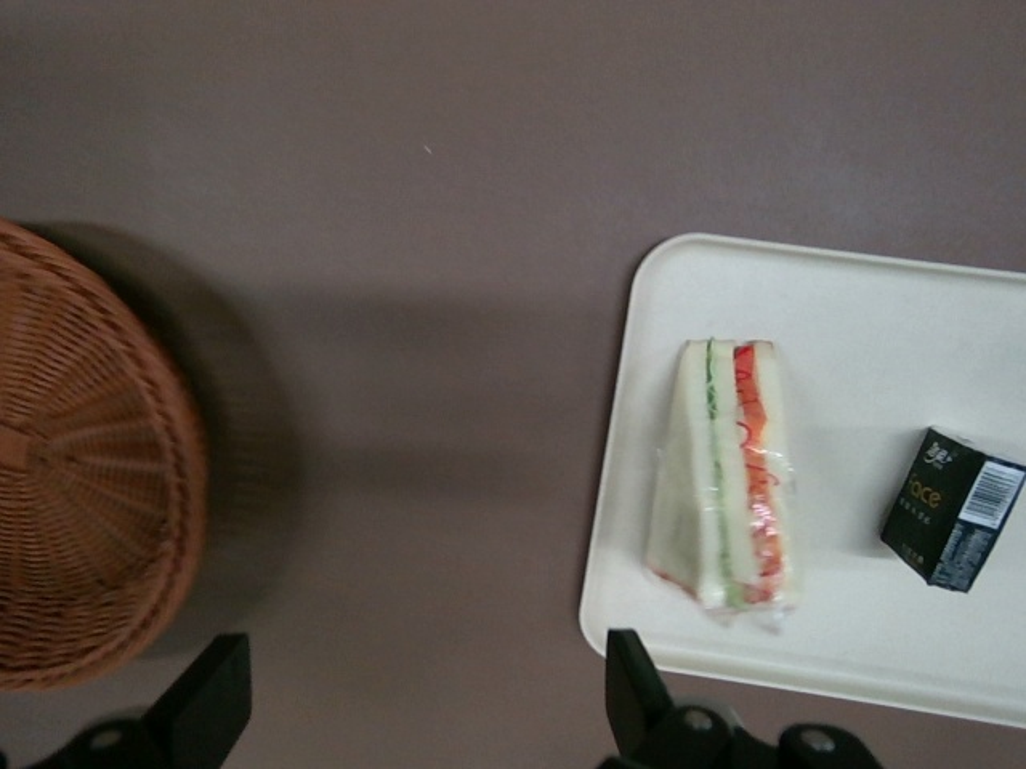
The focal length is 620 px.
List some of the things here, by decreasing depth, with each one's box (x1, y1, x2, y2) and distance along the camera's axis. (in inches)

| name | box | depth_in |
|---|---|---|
| brown wicker basket | [0, 219, 207, 689] | 15.3 |
| white tray | [580, 236, 1026, 726] | 13.7 |
| black box | [882, 428, 1026, 591] | 12.1 |
| wrapped sandwich | [646, 340, 795, 614] | 11.5 |

